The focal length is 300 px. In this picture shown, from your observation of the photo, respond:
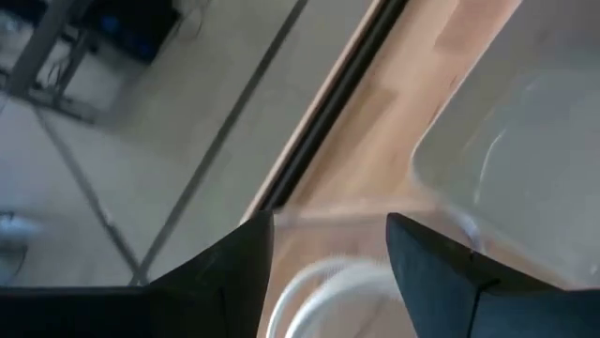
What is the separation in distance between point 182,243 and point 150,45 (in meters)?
1.567

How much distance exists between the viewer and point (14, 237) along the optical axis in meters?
2.491

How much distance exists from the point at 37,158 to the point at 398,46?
3.531 metres

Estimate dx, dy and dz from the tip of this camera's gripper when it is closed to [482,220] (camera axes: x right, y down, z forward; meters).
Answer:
(0.130, 0.018, 0.127)

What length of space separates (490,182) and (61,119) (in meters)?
3.509

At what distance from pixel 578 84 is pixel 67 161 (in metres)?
3.129

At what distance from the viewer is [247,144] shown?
161.1cm

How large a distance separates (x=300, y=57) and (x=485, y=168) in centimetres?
150.1

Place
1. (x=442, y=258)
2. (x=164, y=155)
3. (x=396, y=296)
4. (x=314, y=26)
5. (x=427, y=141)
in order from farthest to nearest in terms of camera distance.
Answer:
1. (x=164, y=155)
2. (x=314, y=26)
3. (x=396, y=296)
4. (x=427, y=141)
5. (x=442, y=258)

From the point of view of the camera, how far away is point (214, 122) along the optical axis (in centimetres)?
179.0

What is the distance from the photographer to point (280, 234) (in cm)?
32.5

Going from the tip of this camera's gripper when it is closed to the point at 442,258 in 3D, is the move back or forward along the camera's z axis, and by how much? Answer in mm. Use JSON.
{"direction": "back", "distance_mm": 39}

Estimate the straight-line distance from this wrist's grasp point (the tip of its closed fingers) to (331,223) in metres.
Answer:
0.195

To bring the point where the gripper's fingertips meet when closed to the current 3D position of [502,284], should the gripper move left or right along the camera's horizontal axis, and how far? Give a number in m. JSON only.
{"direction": "right", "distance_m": 0.029}

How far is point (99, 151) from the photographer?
230.9 cm

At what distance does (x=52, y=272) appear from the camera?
212.4 cm

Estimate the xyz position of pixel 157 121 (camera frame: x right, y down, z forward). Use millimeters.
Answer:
(-997, -347, 2065)

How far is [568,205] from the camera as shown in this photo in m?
0.214

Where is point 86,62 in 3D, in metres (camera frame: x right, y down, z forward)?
(-2.036, -1.034, 2.828)

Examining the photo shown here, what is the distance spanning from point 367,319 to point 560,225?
0.529 feet

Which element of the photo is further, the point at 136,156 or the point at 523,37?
the point at 136,156

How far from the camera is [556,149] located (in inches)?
8.93

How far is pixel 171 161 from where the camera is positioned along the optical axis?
1873mm

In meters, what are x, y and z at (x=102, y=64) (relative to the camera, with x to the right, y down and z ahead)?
(-1.786, -0.963, 2.680)

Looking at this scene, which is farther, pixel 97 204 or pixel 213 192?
pixel 97 204

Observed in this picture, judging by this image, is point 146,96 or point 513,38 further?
point 146,96

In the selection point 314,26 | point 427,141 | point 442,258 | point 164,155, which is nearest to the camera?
point 442,258
